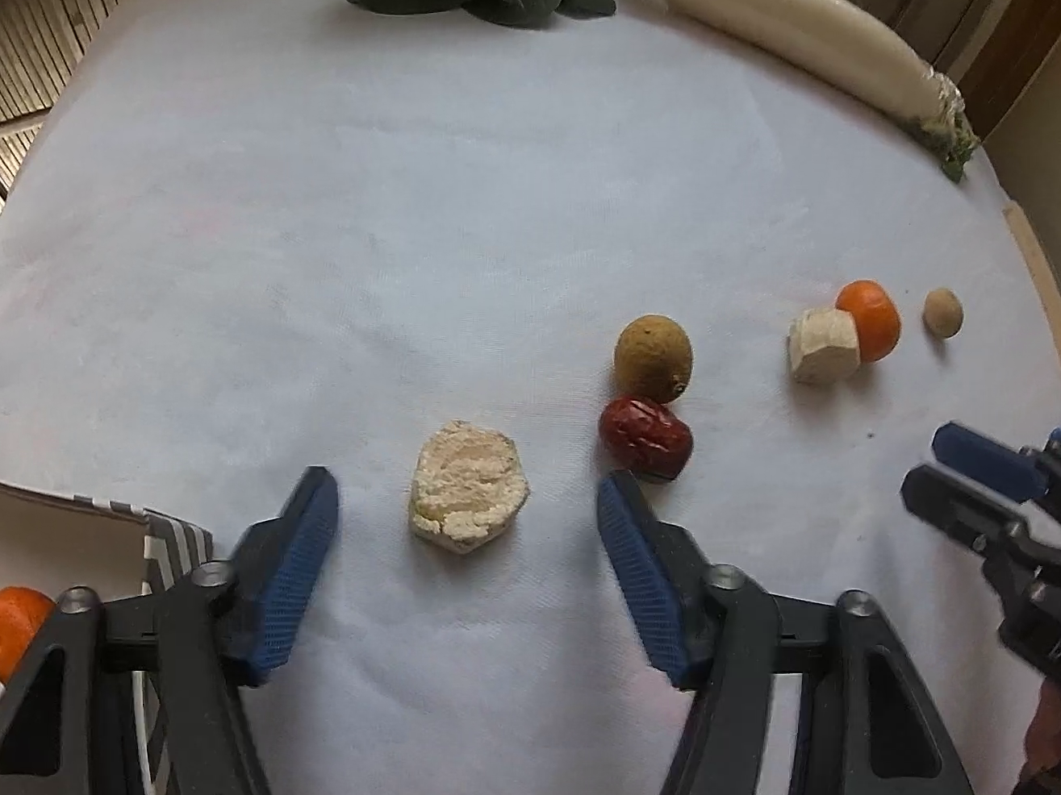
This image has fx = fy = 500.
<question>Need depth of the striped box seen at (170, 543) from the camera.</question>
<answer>9.1 centimeters.</answer>
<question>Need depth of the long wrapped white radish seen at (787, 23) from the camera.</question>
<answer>21.8 centimeters.</answer>
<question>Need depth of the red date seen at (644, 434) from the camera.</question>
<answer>12.1 centimeters.</answer>
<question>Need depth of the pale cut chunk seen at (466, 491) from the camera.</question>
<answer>11.4 centimeters.</answer>
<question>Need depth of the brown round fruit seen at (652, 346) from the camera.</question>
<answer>12.7 centimeters.</answer>
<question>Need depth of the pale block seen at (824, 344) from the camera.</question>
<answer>13.1 centimeters.</answer>
